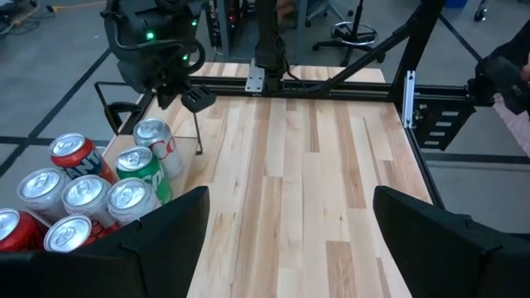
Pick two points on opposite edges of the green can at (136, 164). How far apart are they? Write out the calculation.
Real span ~ 10.5 cm
Endpoints: (119, 154), (170, 185)
Span in the image = sqrt((170 - 119)**2 + (185 - 154)**2) = 60 px
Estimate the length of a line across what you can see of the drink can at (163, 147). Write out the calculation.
Real span ~ 12.1 cm
Endpoints: (140, 122), (181, 166)
Span in the image = sqrt((181 - 140)**2 + (166 - 122)**2) = 60 px
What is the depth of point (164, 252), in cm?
7.0
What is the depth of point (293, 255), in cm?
48.8
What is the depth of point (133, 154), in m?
0.428
